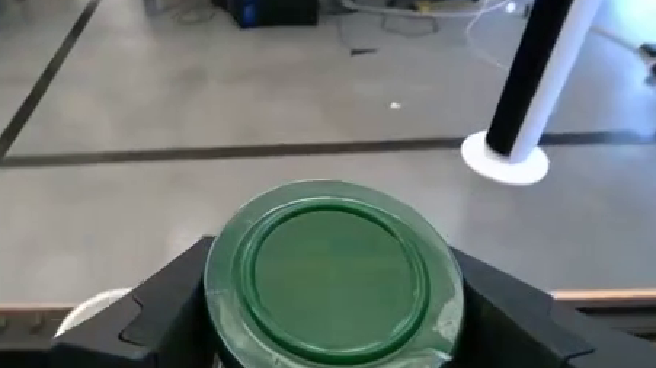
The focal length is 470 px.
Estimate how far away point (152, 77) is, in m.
2.205
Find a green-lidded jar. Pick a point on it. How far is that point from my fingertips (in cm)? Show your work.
Where the fingertips would meet: pixel (308, 260), depth ≈ 11.0 cm
Green-lidded jar: pixel (336, 291), depth ≈ 8.1 cm
Ahead = object depth - fingertip depth = 8.1 - 11.0 = -2.9 cm
Right of the fingertips ≈ 0.2 cm
Down from the fingertips ≈ 0.1 cm
Straight-line distance = √(ahead² + right² + down²) = √((-2.9)² + 0.2² + 0.1²) = 2.9 cm
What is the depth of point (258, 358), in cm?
7.5
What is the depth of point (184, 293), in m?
0.076
